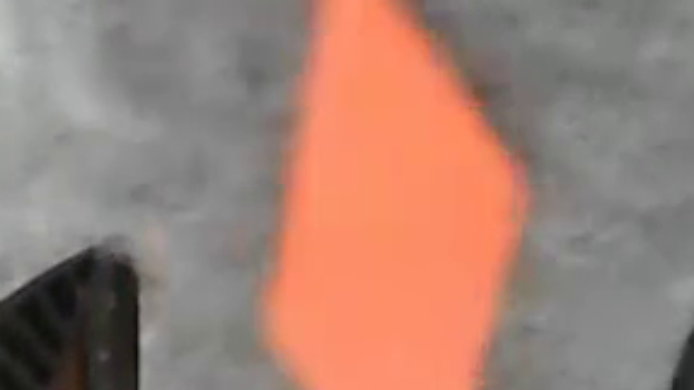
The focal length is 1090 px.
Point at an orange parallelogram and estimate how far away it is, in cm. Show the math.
Pixel: (395, 228)
Opposite edges: (285, 215), (516, 255)
Span in the image = √((516 − 285)² + (255 − 215)²) = 234 px
Actual span ≈ 3.0 cm
Distance = focal length × actual span ÷ span in the image = 1090 × 3.0 ÷ 234 = 14.0 cm
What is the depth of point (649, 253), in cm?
14.0
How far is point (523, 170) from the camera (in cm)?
13.6
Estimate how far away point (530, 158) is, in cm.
13.5
